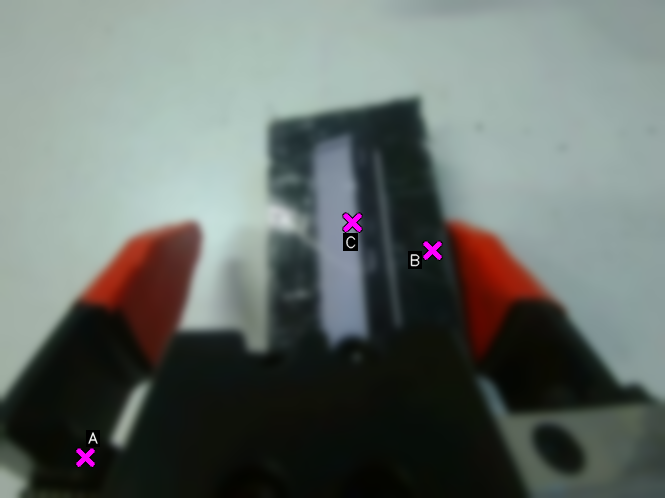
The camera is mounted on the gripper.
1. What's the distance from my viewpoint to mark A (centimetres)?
~6.4 cm.
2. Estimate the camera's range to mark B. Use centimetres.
~10.0 cm.
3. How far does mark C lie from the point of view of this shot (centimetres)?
~10.8 cm.
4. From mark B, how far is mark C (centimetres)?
~2.8 cm.
